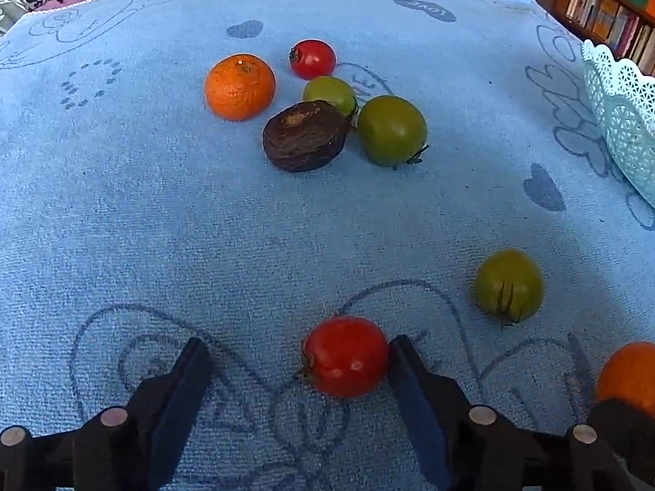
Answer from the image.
<question>Measured lengthwise in real life, which is shorter, the orange at (240, 83) or the red tomato at (347, 352)?
Options: the red tomato | the orange</question>
<answer>the red tomato</answer>
<question>In the picture, would the red tomato at (347, 352) be moved right or left to get to the blue cloth at (73, 219)?
Options: left | right</question>
<answer>left</answer>
<question>Which direction, right or left, gets the blue cloth at (73, 219) over to the orange at (240, 83)?
Options: right | left</question>
<answer>right</answer>
<question>Moving the orange at (240, 83) so it sits at the red tomato at (347, 352): farther from the camera, or closer to the camera?
Options: farther | closer</question>
<answer>closer</answer>
<question>The red tomato at (347, 352) doesn't move. Which direction in the frame, up or down, does the orange at (240, 83) have to travel to reach it?
Options: down | up</question>
<answer>down</answer>
<question>Moving the blue cloth at (73, 219) toward the orange at (240, 83): up or down, as seen in the picture?
Options: down | up</question>
<answer>up</answer>
